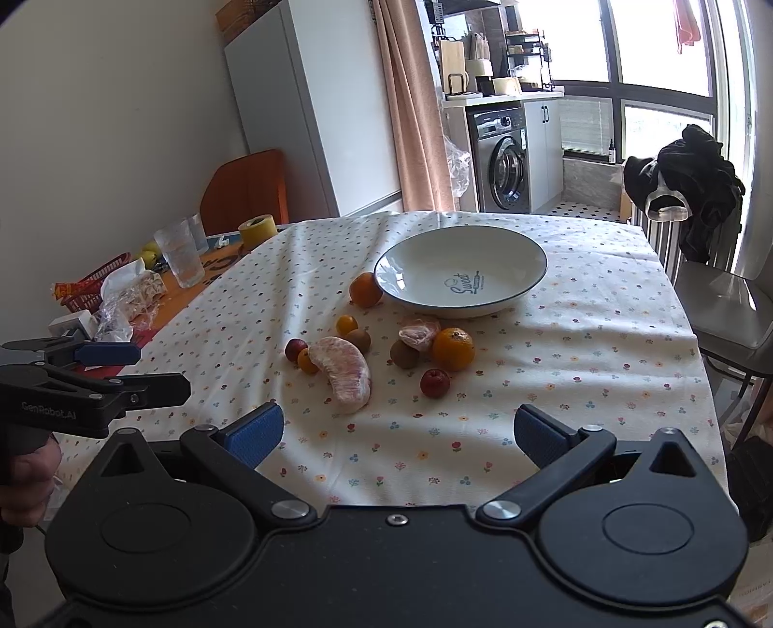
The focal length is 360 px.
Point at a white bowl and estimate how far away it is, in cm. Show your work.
Location: (471, 271)
Edge pixels: (376, 280), (546, 263)
Size in the image = √((546 − 376)² + (280 − 263)²) = 171 px
True size ≈ 19.9 cm
Depth = focal length × true size ÷ size in the image = 360 × 19.9 ÷ 171 = 41.9 cm
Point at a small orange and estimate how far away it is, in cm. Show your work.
Location: (452, 347)
Edge pixels: (431, 349), (474, 349)
Size in the image = 474 − 431 = 43 px
True size ≈ 3.8 cm
Depth = focal length × true size ÷ size in the image = 360 × 3.8 ÷ 43 = 31.8 cm
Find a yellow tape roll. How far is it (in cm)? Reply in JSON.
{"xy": [261, 227], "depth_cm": 70.0}
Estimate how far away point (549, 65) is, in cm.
209.4
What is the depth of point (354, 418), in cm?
29.6
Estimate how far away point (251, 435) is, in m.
0.101
